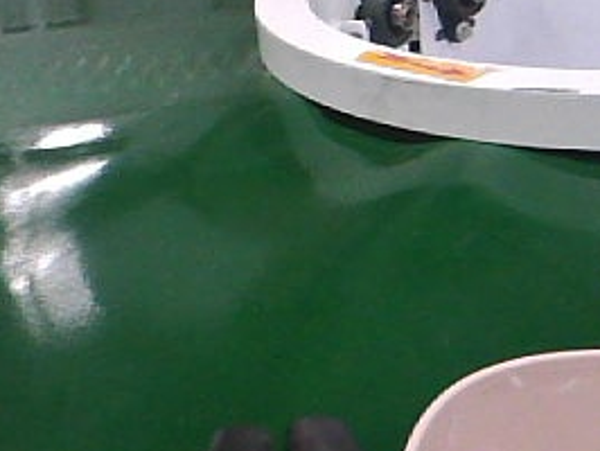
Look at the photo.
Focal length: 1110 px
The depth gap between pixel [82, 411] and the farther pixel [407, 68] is 0.211 metres.
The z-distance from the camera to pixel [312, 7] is 0.838 metres.
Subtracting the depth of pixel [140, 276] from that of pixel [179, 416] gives -0.105 metres.
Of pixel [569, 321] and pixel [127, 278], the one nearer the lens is pixel [569, 321].
